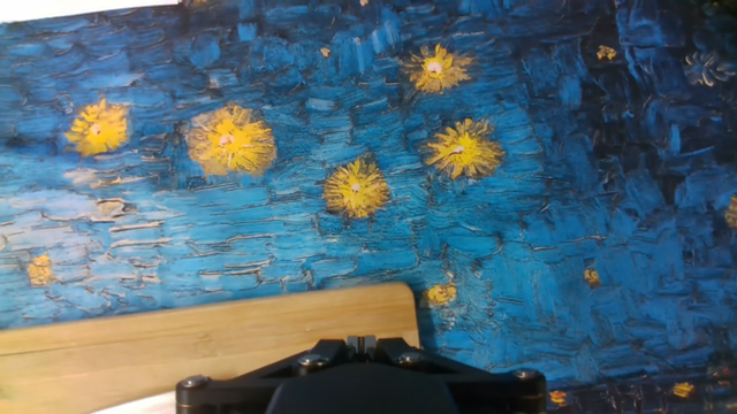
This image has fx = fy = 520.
What's the spatial distance between pixel <489, 196> and pixel <681, 120> in mm? Digits only. 172
How far is pixel <585, 204> to pixel <468, 275> in mm? Digits only. 113
Pixel <551, 323> — depth in mm? Digits only. 424
Where along the depth axis is pixel <681, 120>, counting from the camera in mm? Digits only. 434
Estimate how far from the lens pixel <585, 204> is. Report lengths in mm. Digits only. 428
